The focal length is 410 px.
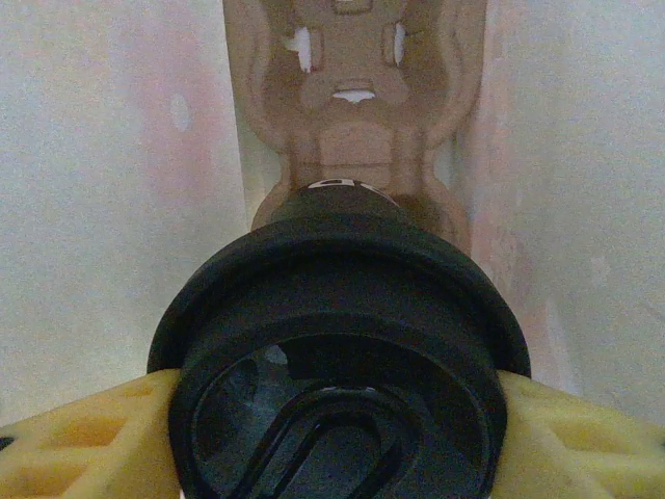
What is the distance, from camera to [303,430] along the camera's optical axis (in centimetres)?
7.7

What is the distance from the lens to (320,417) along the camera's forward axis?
0.248 ft

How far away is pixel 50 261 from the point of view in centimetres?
25.3

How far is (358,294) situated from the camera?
71 mm

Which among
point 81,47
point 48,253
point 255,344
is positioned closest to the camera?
point 255,344

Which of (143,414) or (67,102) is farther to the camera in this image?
(67,102)

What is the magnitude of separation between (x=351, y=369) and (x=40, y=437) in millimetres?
53

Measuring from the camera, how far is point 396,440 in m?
0.078

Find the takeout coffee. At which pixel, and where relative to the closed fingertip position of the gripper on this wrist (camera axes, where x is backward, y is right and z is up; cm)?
(338, 312), offset (2.6, 0.0, 2.3)

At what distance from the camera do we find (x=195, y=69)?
0.701 ft

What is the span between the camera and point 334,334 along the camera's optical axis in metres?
0.071

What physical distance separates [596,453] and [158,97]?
0.772 ft

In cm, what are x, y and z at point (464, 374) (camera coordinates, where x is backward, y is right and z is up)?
(-7.1, 2.4, -2.2)

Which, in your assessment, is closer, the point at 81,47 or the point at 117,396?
the point at 117,396

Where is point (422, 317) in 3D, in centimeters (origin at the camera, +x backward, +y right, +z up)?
(-7.1, 1.6, -1.2)

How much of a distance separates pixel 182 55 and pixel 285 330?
7.71 inches

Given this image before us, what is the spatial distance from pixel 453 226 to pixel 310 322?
0.145 metres

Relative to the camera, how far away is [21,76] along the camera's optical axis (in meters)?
0.216
